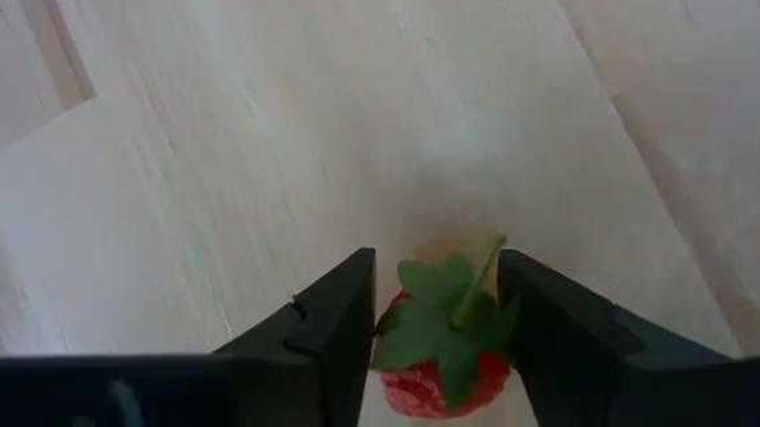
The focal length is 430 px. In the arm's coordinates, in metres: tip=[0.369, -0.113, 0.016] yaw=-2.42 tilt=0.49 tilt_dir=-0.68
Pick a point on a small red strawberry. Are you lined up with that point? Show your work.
Small red strawberry: at (443, 355)
Where the gripper would land: (438, 266)
Gap right in the picture ≈ 0.001 m
Gap up in the picture ≈ -0.018 m
Picture right, in the arm's axes = (cos(yaw), sin(yaw)) = (cos(-2.42), sin(-2.42)) = (-0.751, -0.661)
Picture up, in the arm's axes = (-sin(yaw), cos(yaw)) = (0.661, -0.751)
Move = gap right × picture right + gap up × picture up = 0.001 × (-0.751, -0.661) + (-0.018) × (0.661, -0.751) = (-0.013, 0.013) m
New position = tip + move = (0.369, -0.113) + (-0.013, 0.013) = (0.356, -0.100) m
Distance to move = √((-0.013)² + 0.013²) = 0.018 m
Lined up (within 0.02 m)? 0.018 < 0.02, so yes
